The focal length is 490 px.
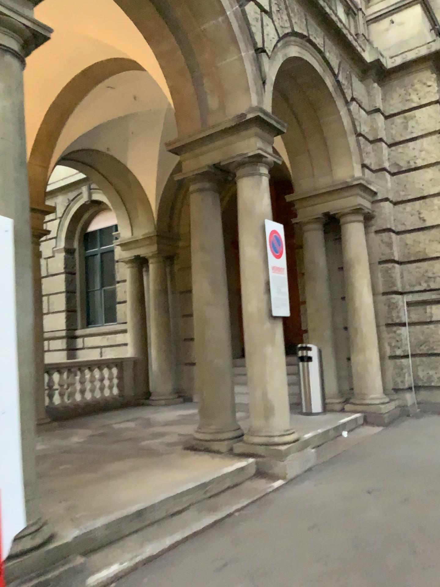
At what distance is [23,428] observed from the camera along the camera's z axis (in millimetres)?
2666

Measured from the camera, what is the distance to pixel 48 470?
14.3 feet

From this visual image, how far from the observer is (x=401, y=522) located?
3500 millimetres

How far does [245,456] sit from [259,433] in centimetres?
26

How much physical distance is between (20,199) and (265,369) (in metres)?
2.99

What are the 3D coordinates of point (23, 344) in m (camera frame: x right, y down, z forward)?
(-1.09, 0.32, 2.72)

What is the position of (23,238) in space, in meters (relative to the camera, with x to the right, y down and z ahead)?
(-1.12, -0.28, 2.79)

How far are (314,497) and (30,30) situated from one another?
3.98 m

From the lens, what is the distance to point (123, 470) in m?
4.38

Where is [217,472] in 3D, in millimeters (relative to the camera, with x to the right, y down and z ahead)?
(-12, 1621, 4270)

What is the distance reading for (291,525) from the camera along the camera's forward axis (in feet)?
11.6

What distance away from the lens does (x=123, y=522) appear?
3332 mm

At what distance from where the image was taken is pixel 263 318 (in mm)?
4957

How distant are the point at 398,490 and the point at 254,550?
1595 mm

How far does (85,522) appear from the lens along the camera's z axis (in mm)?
3143

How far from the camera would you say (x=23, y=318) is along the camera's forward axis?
2.74m
